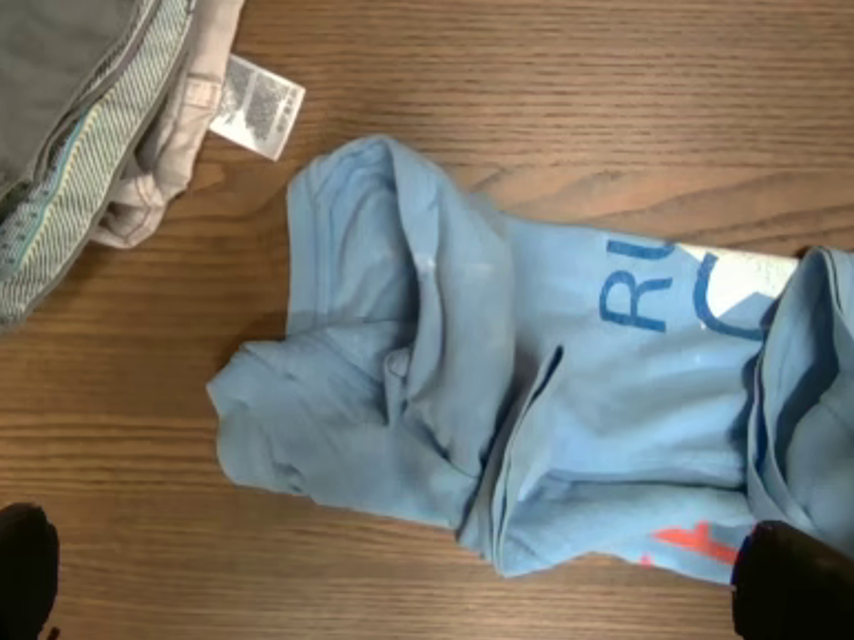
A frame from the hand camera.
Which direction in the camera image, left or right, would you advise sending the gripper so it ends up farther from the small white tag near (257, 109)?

right

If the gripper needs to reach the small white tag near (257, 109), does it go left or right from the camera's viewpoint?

left

